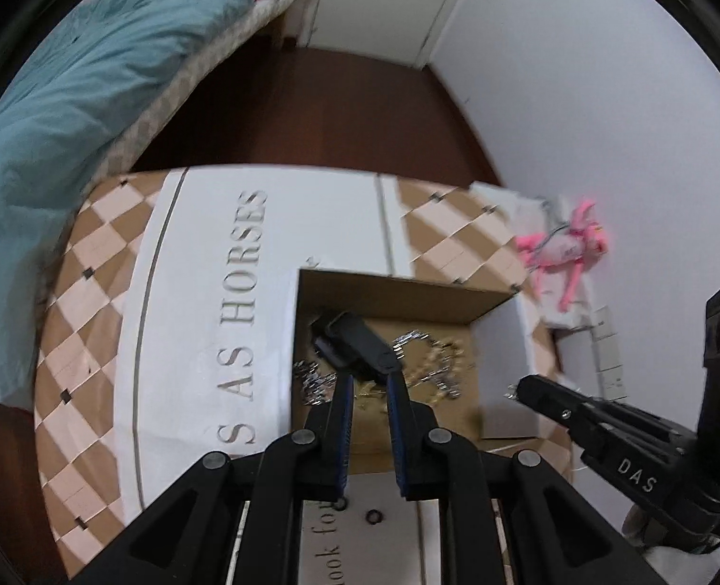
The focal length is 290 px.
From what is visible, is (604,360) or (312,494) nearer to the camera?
(312,494)

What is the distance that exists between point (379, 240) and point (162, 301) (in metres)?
0.212

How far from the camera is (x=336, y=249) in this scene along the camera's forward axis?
0.889 ft

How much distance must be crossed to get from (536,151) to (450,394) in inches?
40.74

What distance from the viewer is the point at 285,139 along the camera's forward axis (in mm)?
964

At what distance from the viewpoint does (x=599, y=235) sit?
0.565 metres

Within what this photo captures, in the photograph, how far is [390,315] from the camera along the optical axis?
243 mm

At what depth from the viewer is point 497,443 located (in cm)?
18.8

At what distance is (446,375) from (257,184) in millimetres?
265

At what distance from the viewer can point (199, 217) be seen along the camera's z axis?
0.813 ft

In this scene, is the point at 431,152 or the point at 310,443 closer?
the point at 310,443

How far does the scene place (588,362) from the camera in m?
0.636

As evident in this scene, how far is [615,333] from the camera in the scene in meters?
0.556

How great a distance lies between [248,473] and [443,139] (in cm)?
148.7

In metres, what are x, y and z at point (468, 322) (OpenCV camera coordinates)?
(0.103, 0.028, 0.265)

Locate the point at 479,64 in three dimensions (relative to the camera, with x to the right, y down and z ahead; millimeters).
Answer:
(615, -1213, 1091)

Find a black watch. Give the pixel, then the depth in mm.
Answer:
(351, 345), 181 mm
